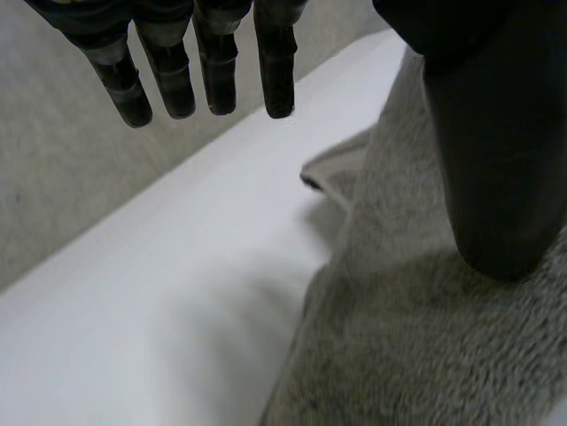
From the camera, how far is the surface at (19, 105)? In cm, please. Its depth is about 50.8 cm.
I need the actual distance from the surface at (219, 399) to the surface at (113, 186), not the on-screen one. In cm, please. Just about 45.9 cm.
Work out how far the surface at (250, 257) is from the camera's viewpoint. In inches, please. Around 15.4 in.
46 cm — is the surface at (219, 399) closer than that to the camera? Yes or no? yes
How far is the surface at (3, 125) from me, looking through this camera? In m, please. The depth is 0.499 m.
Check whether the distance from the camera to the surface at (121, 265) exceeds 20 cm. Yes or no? yes
